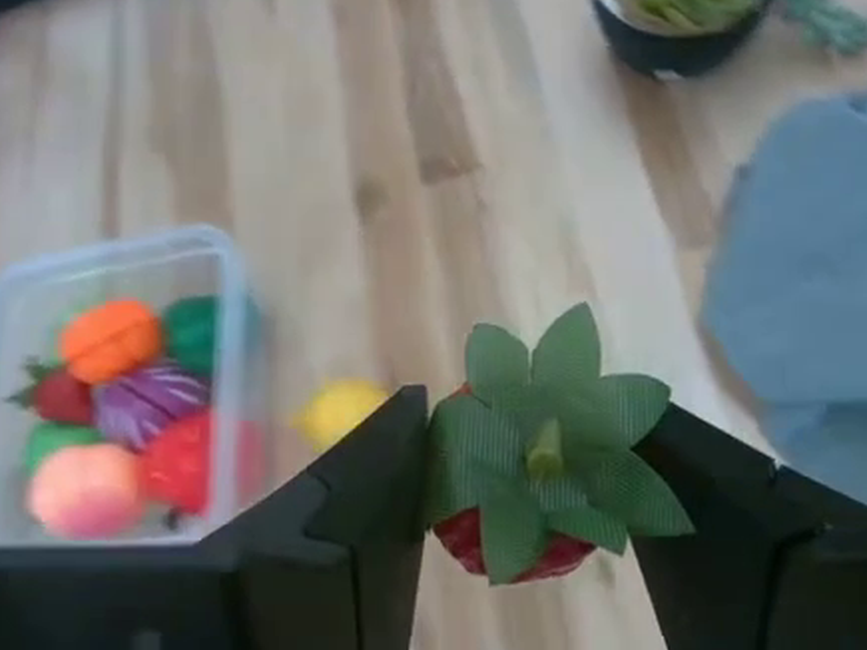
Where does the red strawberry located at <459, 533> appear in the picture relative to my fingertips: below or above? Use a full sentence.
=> The red strawberry located at <459, 533> appears below the fingertips in the picture.
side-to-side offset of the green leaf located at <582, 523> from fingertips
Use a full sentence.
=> The lateral shift required before the jaws line up with the green leaf located at <582, 523> is 0.5 centimetres right.
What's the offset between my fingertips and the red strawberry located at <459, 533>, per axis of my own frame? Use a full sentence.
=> Along the gripper's own axes, the red strawberry located at <459, 533> is offset from the fingertips by 1.0 centimetres left, 0.5 centimetres down and 2.4 centimetres back.
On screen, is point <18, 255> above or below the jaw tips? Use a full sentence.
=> Point <18, 255> appears above the jaw tips in the 2D image.
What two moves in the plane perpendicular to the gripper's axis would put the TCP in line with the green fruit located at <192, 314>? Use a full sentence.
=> To center the green fruit located at <192, 314> on the tool axis, the gripper moves 16.0 centimetres left and 8.0 centimetres down.
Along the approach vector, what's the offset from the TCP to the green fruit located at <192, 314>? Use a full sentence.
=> The green fruit located at <192, 314> lies ahead of the gripper tips, along the gripper axis, by 23.9 centimetres.
